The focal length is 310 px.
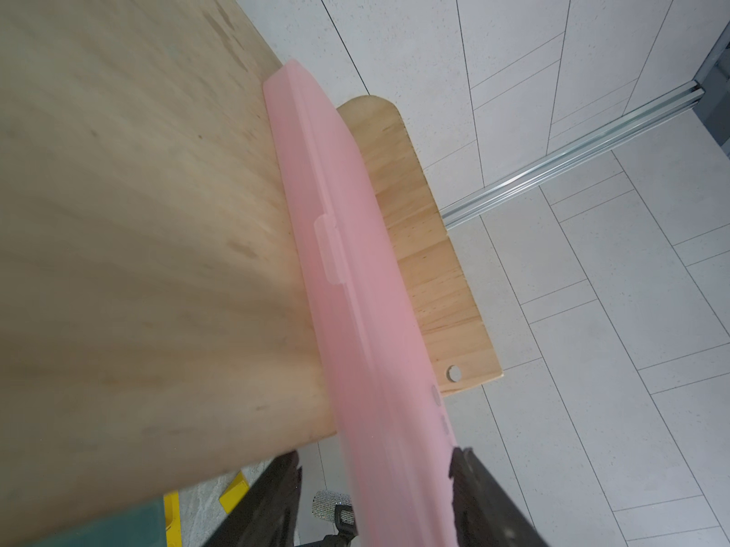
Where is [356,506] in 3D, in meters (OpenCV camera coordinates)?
(-0.002, 0.060, 0.082)

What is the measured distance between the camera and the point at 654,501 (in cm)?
42.9

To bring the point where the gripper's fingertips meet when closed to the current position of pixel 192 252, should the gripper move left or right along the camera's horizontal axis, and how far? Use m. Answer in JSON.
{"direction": "left", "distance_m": 0.041}

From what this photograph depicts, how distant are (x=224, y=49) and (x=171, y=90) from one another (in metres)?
0.056

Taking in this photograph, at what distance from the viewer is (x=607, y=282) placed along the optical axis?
517 millimetres

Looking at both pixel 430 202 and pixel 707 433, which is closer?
pixel 430 202

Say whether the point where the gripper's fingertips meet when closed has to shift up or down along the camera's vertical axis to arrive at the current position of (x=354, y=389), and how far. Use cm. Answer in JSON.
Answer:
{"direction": "up", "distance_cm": 2.1}

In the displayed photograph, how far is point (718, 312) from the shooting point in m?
0.446

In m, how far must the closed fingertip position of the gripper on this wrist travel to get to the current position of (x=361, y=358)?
0.030

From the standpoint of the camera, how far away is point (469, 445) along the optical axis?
1.804 feet

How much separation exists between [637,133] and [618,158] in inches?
1.63

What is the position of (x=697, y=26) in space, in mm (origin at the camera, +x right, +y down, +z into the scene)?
(428, -298, 391)

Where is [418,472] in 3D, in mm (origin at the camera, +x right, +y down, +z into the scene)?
(16, 55, 87)

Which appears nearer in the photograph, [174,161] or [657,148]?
[174,161]

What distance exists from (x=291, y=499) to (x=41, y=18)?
0.111 m

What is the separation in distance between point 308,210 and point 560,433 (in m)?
0.592

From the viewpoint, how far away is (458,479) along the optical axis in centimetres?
8.0

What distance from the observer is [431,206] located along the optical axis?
179mm

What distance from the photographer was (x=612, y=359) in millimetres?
491

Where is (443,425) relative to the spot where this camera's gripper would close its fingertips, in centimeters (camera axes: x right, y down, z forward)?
(3.0, 0.7, 3.5)

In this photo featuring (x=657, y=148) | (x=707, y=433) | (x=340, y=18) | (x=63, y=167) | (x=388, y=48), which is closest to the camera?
(x=63, y=167)

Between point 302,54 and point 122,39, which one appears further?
point 302,54

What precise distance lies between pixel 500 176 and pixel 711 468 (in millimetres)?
529

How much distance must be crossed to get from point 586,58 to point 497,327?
403 mm

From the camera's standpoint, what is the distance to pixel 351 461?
86 mm

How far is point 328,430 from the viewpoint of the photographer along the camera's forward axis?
9.0cm

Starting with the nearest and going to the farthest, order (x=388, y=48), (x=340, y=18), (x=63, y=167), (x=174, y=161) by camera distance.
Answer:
(x=63, y=167) → (x=174, y=161) → (x=340, y=18) → (x=388, y=48)
